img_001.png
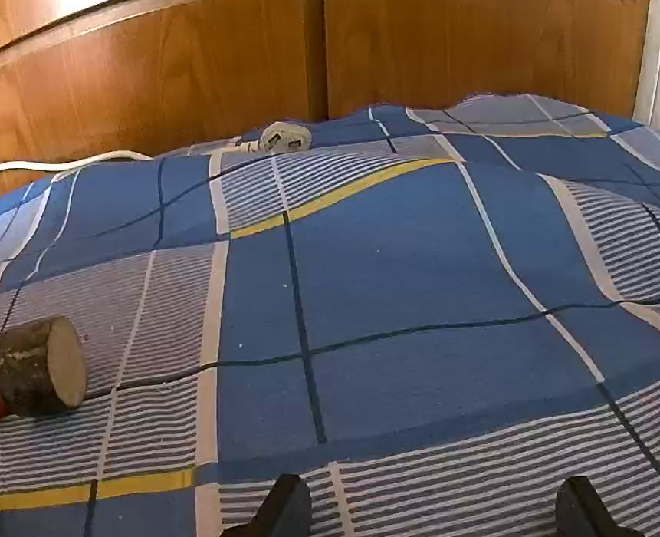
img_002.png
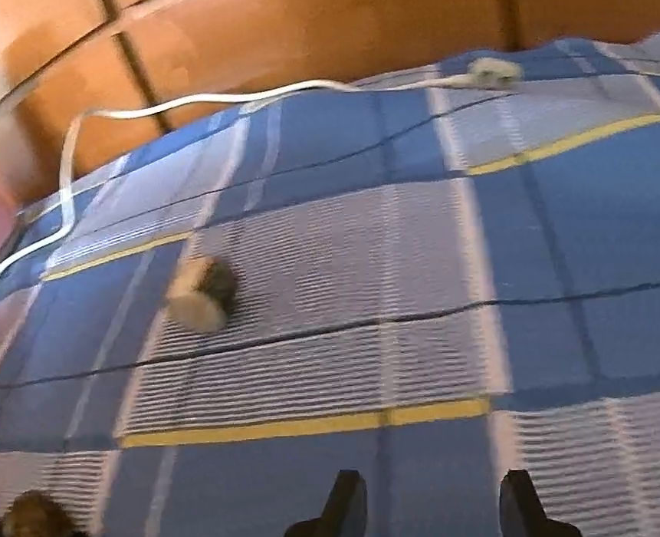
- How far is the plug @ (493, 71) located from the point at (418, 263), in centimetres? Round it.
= 19
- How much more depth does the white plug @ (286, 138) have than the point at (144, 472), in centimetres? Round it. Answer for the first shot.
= 21
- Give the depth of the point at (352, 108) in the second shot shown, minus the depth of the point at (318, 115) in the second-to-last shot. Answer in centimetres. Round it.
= -14
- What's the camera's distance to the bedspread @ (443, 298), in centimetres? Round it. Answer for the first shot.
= 19
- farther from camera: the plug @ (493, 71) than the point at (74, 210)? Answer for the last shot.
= no
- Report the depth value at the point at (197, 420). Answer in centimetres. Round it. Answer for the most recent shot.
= 19
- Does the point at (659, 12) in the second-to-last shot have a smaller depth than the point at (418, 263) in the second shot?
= no
